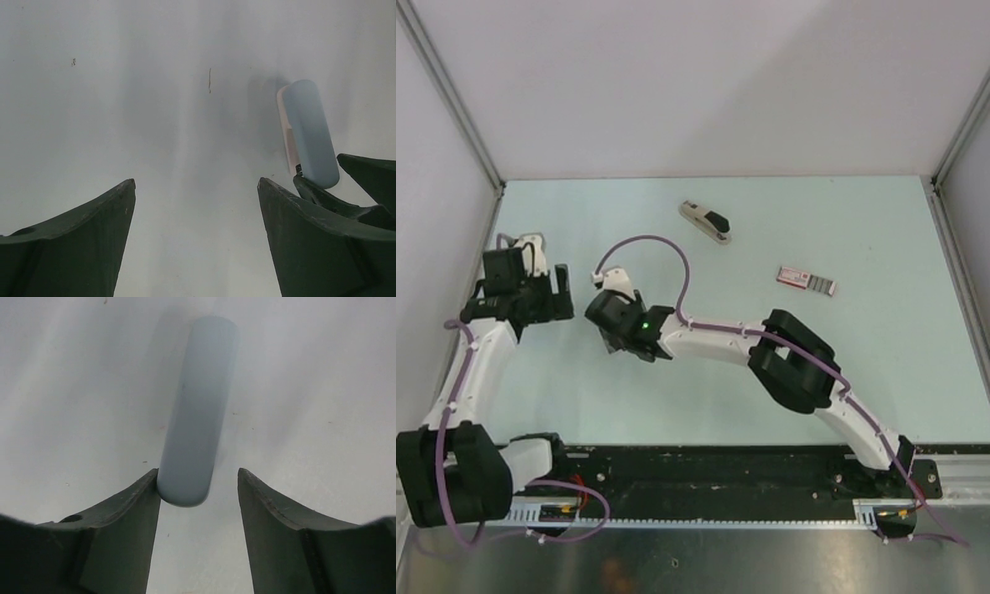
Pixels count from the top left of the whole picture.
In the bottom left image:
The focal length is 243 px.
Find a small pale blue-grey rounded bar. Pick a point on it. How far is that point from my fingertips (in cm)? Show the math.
Where the fingertips would meet: pixel (198, 474), depth ≈ 14.9 cm
Small pale blue-grey rounded bar: pixel (198, 408), depth ≈ 12.9 cm
Forward = object depth − fingertip depth = 12.9 − 14.9 = -2.0 cm
Right of the fingertips ≈ 0.0 cm
Down from the fingertips ≈ -3.7 cm
Total distance = √(forward² + right² + down²) = √((-2.0)² + 0.0² + (-3.7)²) = 4.2 cm
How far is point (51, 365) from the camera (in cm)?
17.3
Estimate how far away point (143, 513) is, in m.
0.107
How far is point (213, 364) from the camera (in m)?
0.131
